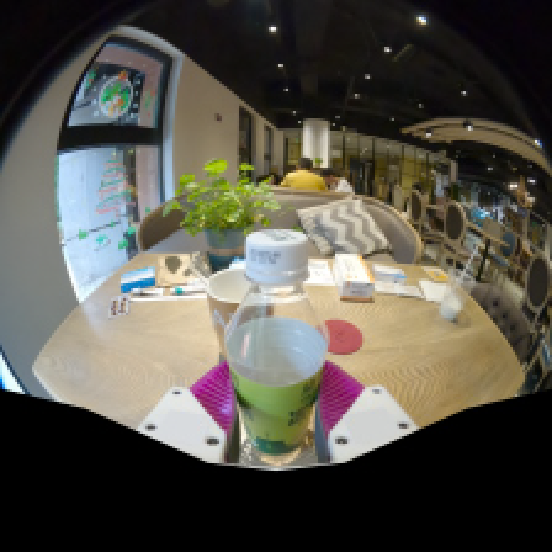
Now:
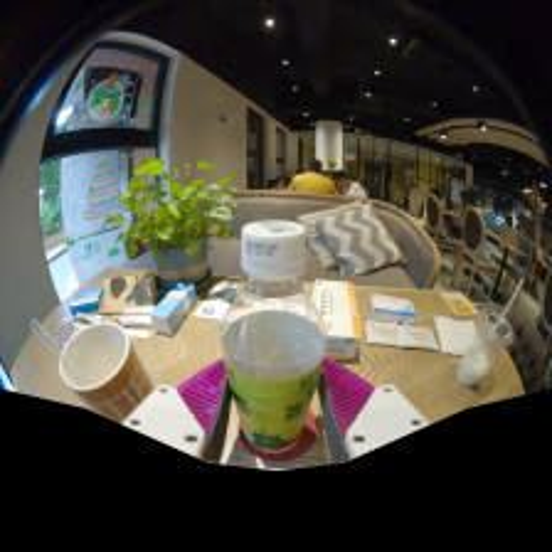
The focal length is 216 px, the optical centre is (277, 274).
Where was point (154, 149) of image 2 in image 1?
[157, 146]
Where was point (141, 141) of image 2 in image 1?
[147, 139]
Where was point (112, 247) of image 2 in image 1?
[121, 240]
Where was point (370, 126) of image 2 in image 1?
[356, 124]
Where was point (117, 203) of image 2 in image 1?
[125, 198]
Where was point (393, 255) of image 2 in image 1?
[381, 243]
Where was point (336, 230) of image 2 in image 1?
[332, 222]
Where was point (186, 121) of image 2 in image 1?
[187, 121]
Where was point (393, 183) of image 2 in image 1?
[376, 178]
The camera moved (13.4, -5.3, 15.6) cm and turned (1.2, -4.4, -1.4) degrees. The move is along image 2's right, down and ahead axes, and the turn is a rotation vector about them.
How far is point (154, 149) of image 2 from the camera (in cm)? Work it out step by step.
Match in image 1: (157, 146)
Lens distortion: too large to triangulate
Depth by eye ≈ 135.9 cm
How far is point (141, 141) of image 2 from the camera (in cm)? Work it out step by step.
Match in image 1: (147, 139)
Lens distortion: too large to triangulate
Depth by eye ≈ 117.3 cm
